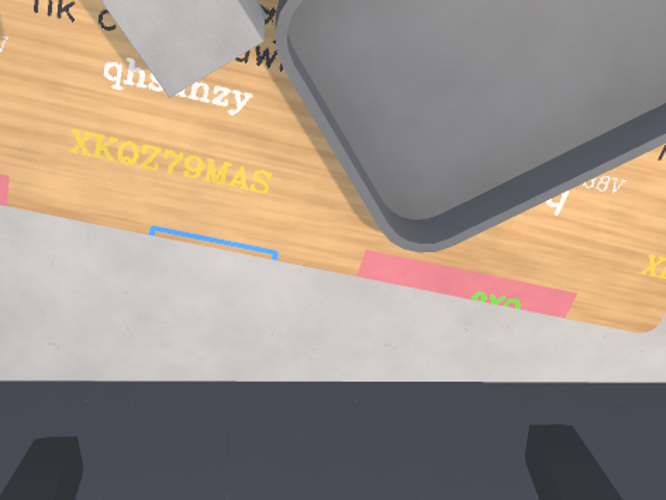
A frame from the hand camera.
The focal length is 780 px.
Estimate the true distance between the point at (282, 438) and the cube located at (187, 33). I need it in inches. 22in.
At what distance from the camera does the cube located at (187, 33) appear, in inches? 15in.
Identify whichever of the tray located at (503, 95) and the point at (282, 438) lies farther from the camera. The point at (282, 438).
